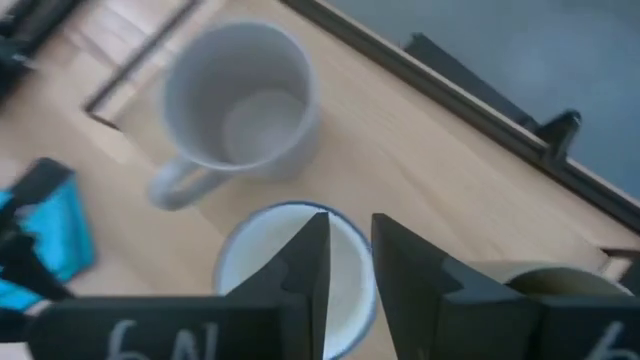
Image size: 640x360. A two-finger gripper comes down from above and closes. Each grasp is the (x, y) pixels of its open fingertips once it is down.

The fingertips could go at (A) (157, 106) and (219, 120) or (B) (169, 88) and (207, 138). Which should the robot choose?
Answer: A

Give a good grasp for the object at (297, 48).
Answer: [[247, 155], [251, 196]]

